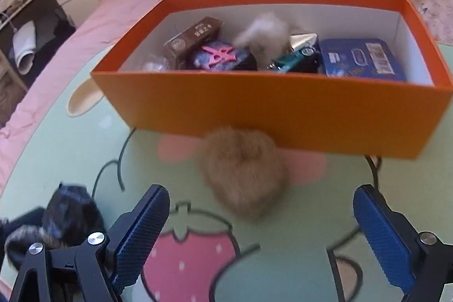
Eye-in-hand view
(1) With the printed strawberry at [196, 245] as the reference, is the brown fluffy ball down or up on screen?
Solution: Up.
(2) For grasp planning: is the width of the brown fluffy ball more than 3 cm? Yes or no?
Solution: Yes.
